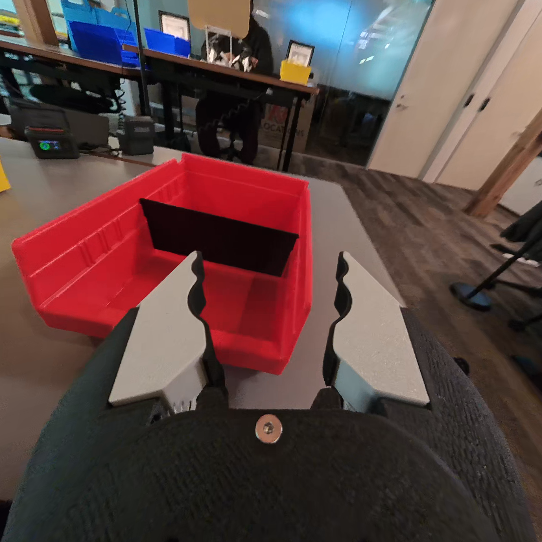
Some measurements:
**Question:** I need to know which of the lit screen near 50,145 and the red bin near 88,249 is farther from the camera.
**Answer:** Looks like the lit screen.

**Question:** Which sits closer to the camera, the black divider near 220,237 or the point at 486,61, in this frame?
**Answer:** The black divider near 220,237, I think.

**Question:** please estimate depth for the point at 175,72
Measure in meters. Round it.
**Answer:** It's roughly 1.4 m from the lens.

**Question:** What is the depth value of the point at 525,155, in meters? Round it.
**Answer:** Approximately 2.4 m.

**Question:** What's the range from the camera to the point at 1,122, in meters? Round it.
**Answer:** Somewhere near 0.6 m.

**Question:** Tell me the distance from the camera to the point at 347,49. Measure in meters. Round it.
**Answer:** Roughly 2.9 m from the viewpoint.

